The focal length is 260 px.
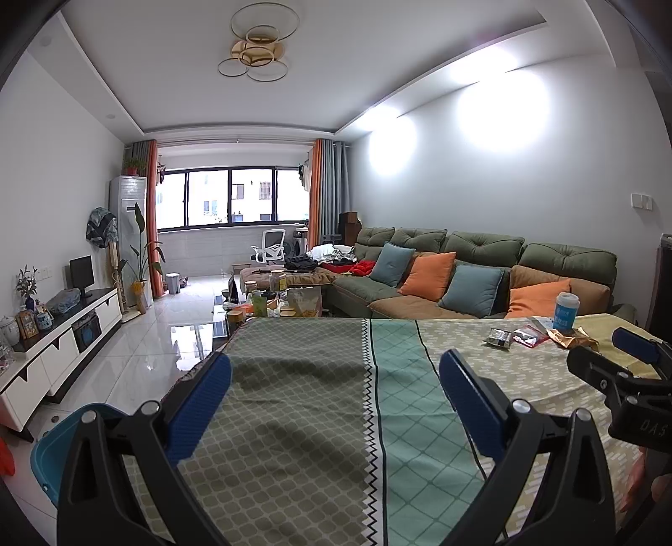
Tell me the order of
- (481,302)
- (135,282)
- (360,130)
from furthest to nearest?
(360,130)
(135,282)
(481,302)

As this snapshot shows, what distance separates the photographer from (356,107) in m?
2.657

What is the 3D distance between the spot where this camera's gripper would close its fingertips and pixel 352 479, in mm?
120

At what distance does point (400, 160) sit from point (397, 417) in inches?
120.51

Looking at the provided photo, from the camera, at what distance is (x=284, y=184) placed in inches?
189.55

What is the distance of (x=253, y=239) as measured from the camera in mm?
4588

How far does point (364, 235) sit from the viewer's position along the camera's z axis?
315.3cm

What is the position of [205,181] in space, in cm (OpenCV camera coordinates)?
(-253.2, -186.9, 424.0)

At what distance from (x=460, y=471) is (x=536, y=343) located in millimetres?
324

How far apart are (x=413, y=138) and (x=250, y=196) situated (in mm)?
3327

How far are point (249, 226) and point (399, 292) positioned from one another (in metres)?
3.507

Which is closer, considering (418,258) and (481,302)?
(481,302)

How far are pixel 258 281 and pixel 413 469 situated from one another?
78.14 inches

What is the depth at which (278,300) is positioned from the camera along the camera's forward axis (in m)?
1.342

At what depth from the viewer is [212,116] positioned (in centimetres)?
248.9

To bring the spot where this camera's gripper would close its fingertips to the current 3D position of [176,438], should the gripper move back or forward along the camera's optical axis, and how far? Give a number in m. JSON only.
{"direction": "back", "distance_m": 0.075}

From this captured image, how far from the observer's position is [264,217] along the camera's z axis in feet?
15.780

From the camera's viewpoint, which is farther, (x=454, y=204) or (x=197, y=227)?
(x=197, y=227)

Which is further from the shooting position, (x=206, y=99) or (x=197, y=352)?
(x=206, y=99)

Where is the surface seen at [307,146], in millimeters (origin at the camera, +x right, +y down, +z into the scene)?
(-505, -2214, 3894)

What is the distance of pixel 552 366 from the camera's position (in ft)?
0.903

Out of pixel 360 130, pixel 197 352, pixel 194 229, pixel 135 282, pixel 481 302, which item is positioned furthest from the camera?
pixel 194 229

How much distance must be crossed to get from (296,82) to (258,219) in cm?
309.8

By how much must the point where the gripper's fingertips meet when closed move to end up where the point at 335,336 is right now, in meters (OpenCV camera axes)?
(-0.003, 0.055, 0.275)

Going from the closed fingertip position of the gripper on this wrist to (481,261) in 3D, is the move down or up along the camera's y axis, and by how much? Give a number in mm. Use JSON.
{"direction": "up", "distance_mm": 157}

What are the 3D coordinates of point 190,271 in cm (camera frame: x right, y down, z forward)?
(-266.5, -15.0, 415.8)

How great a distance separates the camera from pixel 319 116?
2910 mm
